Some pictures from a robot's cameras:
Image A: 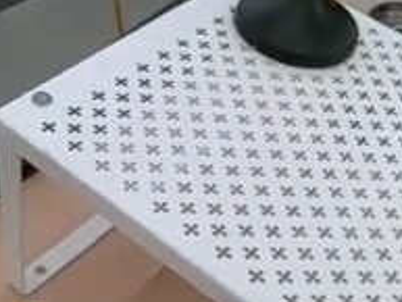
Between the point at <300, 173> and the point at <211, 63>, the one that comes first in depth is the point at <300, 173>.
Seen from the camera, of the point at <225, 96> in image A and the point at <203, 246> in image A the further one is the point at <225, 96> in image A.
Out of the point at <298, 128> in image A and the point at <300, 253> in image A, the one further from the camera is the point at <298, 128> in image A.
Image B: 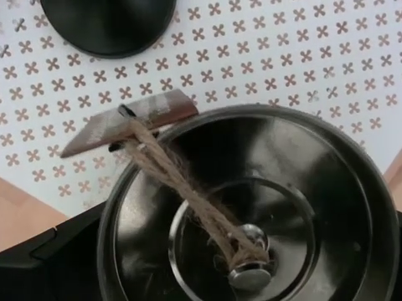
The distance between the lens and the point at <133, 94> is 5.9 inches.
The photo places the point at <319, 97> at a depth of 6.2 inches.
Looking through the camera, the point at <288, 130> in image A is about 12.7 inches away.
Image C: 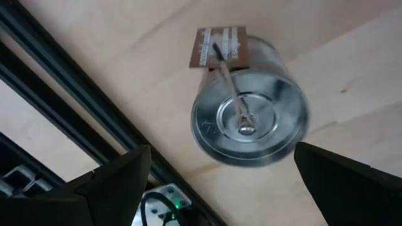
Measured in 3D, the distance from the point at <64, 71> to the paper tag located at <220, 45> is 6.8 inches.
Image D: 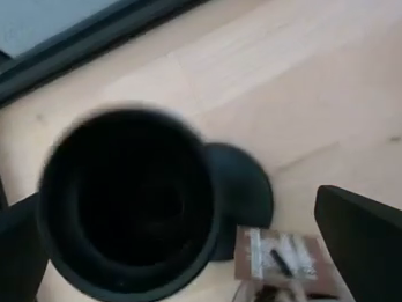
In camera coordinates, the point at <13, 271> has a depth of 3.0 inches.
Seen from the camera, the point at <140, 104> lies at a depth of 9.2 inches.
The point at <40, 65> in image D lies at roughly 9.2 inches from the camera.
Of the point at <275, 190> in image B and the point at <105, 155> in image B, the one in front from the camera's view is the point at <275, 190> in image B.
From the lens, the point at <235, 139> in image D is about 8.9 inches away.
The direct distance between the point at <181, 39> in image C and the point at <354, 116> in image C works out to 7.9 inches.
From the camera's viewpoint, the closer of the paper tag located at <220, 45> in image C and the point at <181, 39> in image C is the paper tag located at <220, 45> in image C.
